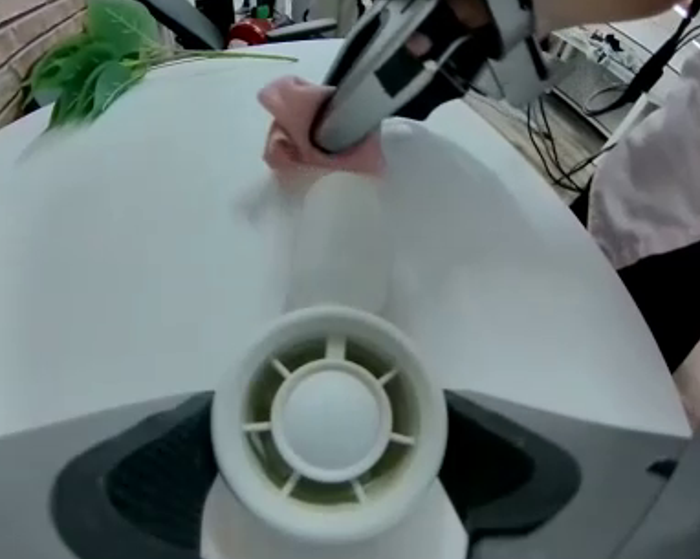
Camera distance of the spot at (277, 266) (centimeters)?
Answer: approx. 13.7 centimeters
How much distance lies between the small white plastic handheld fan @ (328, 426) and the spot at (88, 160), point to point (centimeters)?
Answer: approx. 26.0 centimeters
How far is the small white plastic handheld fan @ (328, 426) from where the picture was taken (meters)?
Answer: approx. 0.063 meters
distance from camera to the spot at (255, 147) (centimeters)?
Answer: approx. 17.7 centimeters
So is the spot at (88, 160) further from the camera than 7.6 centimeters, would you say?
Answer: yes
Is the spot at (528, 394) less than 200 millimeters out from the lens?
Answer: yes
